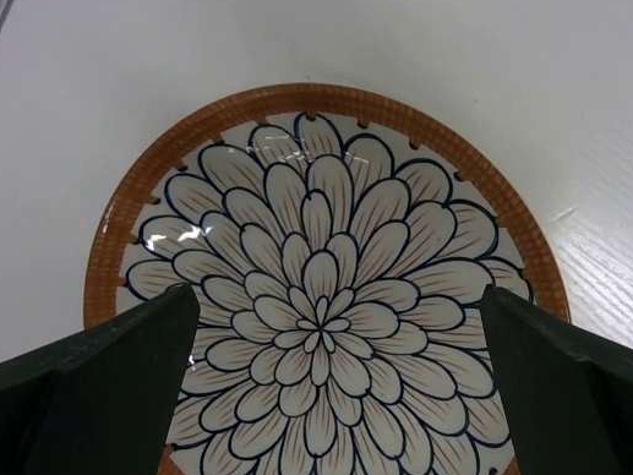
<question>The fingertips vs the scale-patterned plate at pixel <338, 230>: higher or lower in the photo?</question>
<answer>lower</answer>
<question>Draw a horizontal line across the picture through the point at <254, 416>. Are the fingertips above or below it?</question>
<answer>above</answer>
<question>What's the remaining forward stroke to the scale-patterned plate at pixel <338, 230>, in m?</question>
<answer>0.055 m</answer>
